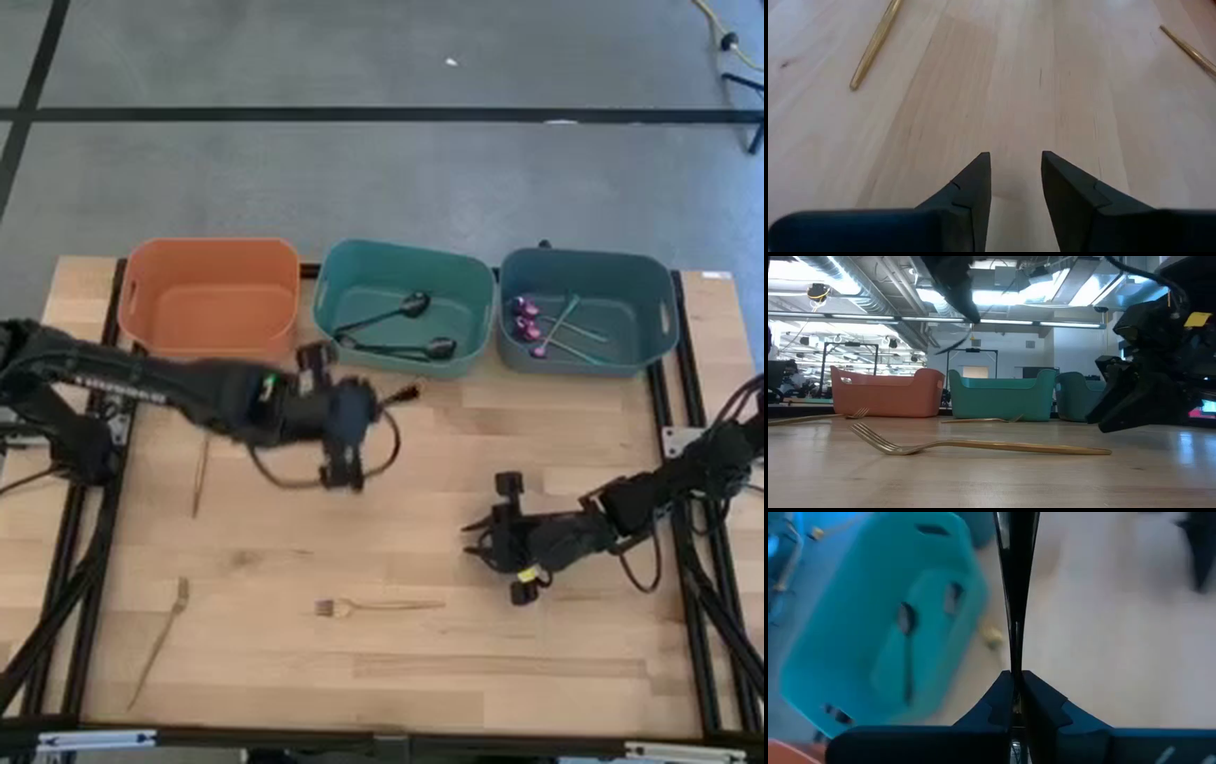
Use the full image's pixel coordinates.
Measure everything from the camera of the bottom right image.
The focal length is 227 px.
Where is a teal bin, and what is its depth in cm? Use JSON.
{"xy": [887, 632], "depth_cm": 37.7}
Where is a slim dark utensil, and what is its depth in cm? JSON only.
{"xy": [1014, 582], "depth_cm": 7.8}
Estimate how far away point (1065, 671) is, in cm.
26.7
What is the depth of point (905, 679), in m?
0.343
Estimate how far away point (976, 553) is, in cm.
38.1
